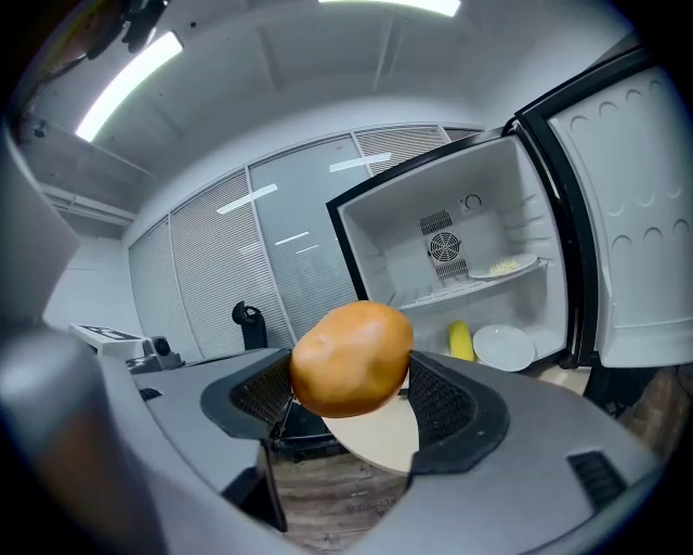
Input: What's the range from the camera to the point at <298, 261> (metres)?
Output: approx. 1.292 metres
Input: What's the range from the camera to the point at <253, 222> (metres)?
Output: approx. 1.287 metres
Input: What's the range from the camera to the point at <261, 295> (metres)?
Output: approx. 1.278 metres
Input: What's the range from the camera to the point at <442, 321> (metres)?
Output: approx. 0.434 metres
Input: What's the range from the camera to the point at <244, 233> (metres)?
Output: approx. 1.282 metres
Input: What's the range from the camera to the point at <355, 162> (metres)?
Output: approx. 1.329 metres
